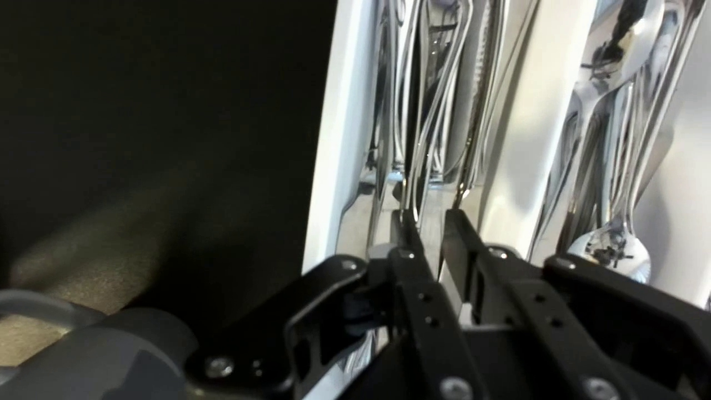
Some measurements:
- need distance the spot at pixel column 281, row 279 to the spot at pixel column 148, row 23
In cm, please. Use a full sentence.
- The distance of the spot at pixel column 281, row 279 from the spot at pixel column 148, row 23 is about 14.9cm.
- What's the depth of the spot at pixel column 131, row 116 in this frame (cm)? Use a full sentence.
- From the lens, the spot at pixel column 131, row 116 is about 21.1cm away.
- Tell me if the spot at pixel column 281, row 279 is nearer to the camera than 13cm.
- No.
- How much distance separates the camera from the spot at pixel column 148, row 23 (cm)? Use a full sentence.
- Measured from the camera, the spot at pixel column 148, row 23 is 20.1cm away.
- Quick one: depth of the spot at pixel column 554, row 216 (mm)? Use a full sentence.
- The estimated depth of the spot at pixel column 554, row 216 from the camera is 188mm.
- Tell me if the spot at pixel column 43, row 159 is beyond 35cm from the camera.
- No.
